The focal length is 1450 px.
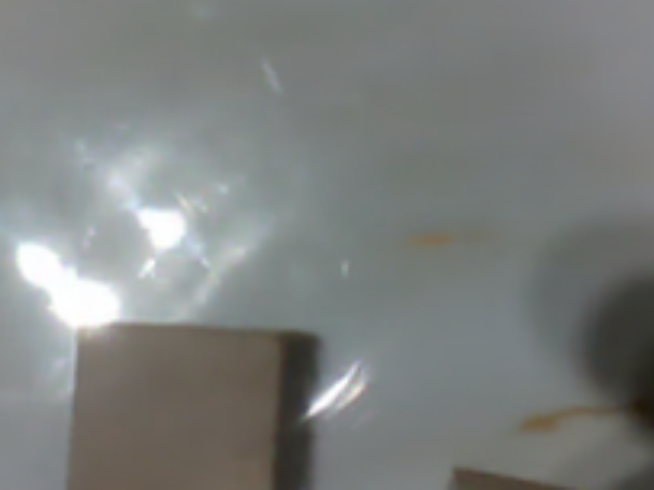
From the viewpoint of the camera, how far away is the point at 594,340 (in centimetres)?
23.1

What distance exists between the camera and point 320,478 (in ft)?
0.76

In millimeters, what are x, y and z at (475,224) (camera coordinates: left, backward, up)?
(-24, -232, 3)

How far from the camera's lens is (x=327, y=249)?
23.3cm

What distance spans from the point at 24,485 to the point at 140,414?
0.04 metres

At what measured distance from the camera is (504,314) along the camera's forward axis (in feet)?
0.76

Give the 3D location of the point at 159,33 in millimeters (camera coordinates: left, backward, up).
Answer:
(27, -234, 34)

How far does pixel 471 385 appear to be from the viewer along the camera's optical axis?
0.759 feet

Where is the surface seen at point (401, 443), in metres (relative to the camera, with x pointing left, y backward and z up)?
(-0.012, -0.231, -0.032)

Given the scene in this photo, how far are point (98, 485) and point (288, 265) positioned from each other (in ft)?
0.16

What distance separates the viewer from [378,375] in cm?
23.2

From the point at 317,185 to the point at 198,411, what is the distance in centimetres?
4.8

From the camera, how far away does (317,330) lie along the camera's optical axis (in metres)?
0.23

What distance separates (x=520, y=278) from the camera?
0.23 metres

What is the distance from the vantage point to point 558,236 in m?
0.23
